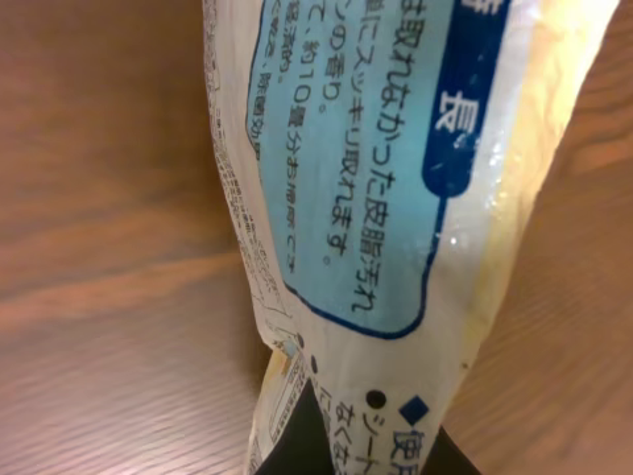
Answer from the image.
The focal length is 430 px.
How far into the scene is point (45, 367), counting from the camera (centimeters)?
Somewhere near 20.3 centimeters.
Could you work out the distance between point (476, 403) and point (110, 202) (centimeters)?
Roughly 23.7 centimeters in a straight line.
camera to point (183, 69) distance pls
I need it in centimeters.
Roughly 22.9 centimeters from the viewpoint.
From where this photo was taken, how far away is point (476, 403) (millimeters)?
Approximately 259 millimeters.
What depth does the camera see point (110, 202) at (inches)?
8.5 inches.
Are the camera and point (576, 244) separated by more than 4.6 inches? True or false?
true
